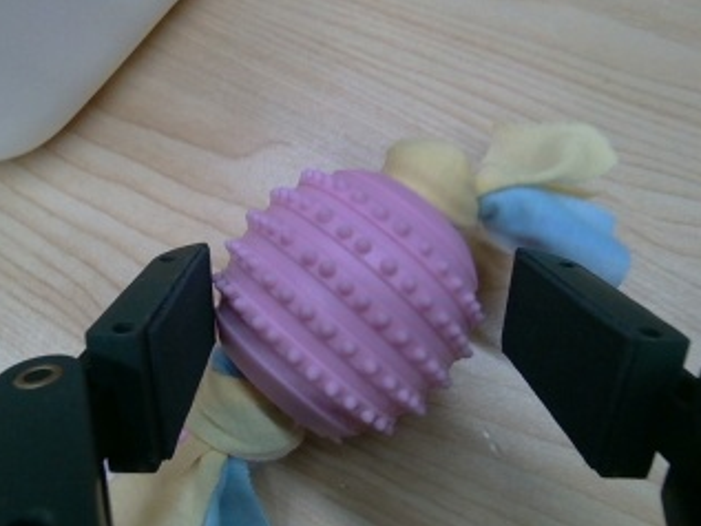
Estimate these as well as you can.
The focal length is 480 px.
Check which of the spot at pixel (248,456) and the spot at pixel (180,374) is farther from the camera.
spot at pixel (248,456)

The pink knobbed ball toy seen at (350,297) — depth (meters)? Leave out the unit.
0.079

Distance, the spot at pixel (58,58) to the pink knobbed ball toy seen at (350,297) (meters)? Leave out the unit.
0.111

